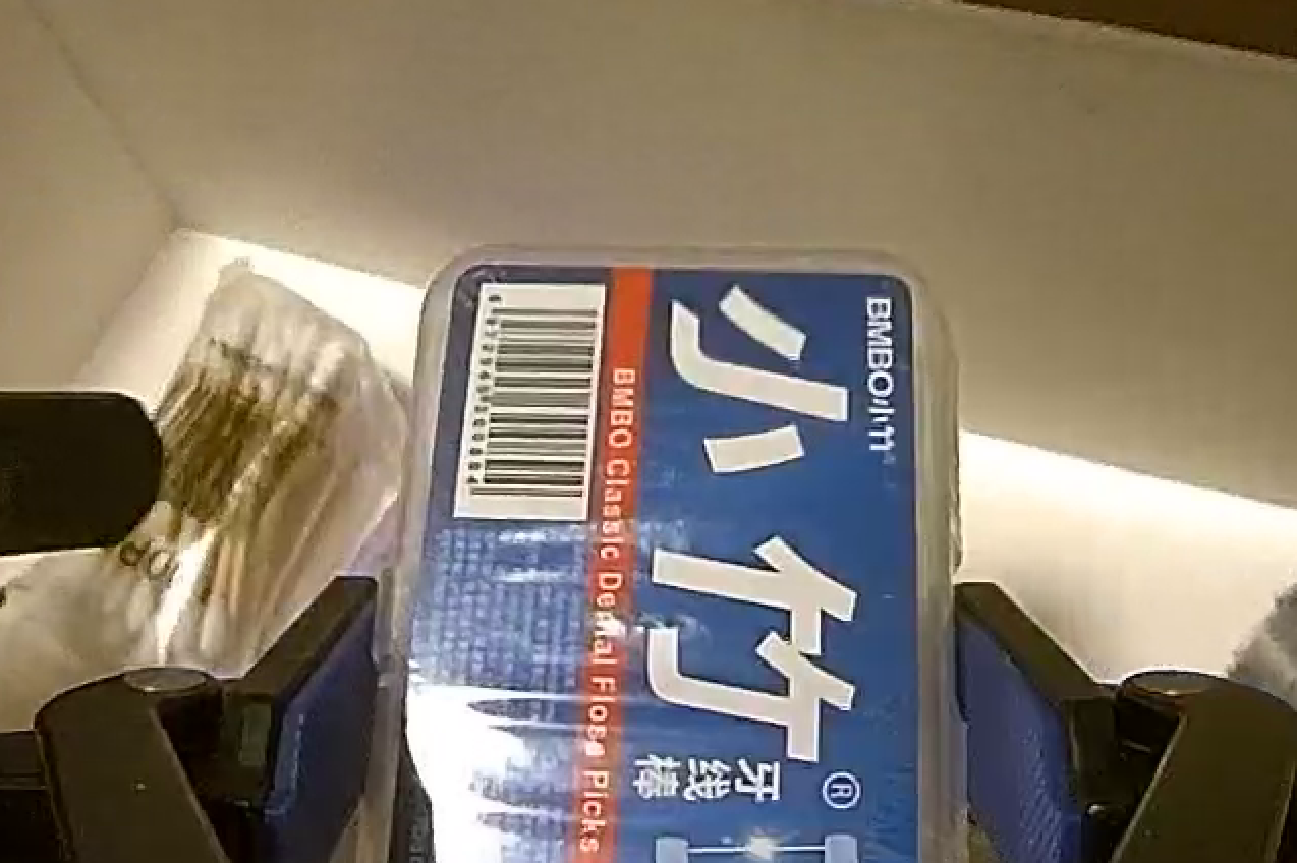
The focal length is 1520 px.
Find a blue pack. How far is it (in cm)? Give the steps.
Pixel: (664, 745)
Opposite edges: (389, 641), (949, 641)
Span in the image = 949 − 389 = 560 px
True span ≈ 4.8 cm
Depth = focal length × true span / span in the image = 1520 × 4.8 / 560 = 13.0 cm
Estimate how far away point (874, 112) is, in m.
0.200
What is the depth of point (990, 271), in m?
0.218
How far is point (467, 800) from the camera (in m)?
0.120
